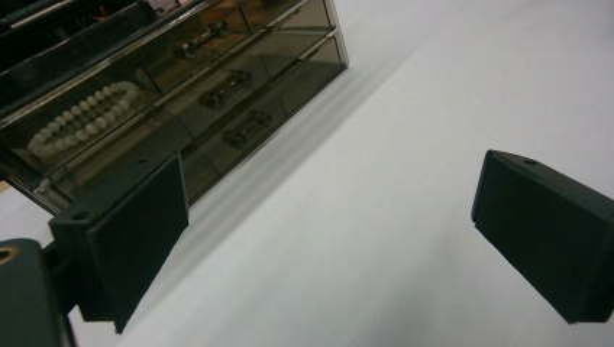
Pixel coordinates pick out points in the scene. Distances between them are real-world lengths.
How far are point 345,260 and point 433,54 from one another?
0.196 m

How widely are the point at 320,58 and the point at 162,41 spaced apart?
0.126 meters

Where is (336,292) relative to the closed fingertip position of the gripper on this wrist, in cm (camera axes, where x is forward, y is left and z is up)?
(3.0, -0.3, -5.2)

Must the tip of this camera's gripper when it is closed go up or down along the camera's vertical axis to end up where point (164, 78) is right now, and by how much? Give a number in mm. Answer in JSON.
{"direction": "up", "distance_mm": 56}

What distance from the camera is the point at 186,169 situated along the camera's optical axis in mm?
205

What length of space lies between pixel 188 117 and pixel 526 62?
0.227 m

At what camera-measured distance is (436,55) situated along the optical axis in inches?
9.99

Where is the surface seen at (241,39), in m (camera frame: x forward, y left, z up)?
(0.203, 0.043, 0.087)

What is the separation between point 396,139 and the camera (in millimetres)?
200

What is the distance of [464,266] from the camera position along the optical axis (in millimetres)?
132

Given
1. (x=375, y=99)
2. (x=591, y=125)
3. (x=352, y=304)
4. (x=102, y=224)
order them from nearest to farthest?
(x=102, y=224) < (x=352, y=304) < (x=591, y=125) < (x=375, y=99)

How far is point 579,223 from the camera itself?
6.3 centimetres

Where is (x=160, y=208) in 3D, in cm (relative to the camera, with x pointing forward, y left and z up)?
(8.0, 3.8, -0.9)

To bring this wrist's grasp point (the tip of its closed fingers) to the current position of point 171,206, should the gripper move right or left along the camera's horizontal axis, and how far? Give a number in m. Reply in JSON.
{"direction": "left", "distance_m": 0.047}

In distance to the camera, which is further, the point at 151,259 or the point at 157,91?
the point at 157,91

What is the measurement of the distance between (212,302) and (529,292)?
0.458ft

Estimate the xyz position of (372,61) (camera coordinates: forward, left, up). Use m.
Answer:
(0.281, -0.059, 0.101)

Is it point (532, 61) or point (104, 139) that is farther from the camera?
point (532, 61)

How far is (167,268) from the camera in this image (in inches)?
7.26

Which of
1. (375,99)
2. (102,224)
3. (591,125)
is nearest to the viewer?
(102,224)

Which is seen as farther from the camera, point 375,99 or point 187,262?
point 375,99

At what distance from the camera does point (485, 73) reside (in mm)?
219

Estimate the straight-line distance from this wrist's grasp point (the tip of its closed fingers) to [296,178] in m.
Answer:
0.094

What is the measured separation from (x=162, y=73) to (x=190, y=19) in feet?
0.114

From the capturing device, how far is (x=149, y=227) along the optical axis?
0.249 ft

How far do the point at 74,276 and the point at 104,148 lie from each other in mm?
130

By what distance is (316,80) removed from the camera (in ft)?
0.857
